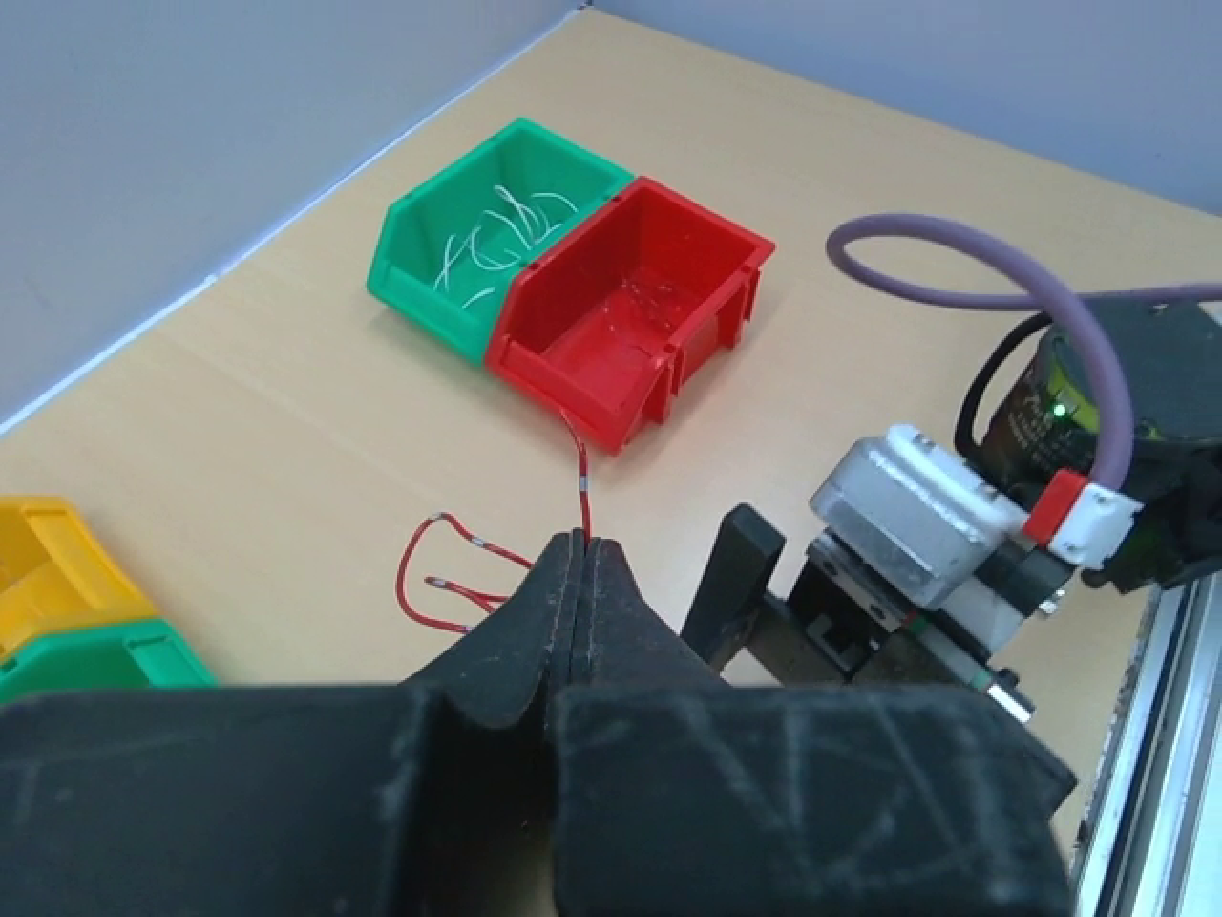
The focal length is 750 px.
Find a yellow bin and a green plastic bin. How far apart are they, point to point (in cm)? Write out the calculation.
Yellow bin: at (62, 583), depth ≈ 45.2 cm
Green plastic bin: at (464, 234), depth ≈ 59.3 cm
Offset across the image ≈ 33.7 cm
Depth offset = 59.3 - 45.2 = 14.1 cm
Total distance = sqrt(offset across the image^2 + depth offset^2) = sqrt(33.7^2 + 14.1^2) = 36.5 cm
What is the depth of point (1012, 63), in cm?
66.8
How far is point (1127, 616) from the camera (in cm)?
44.4
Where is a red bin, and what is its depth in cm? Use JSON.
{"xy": [608, 323], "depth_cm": 57.1}
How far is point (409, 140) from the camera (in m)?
0.709
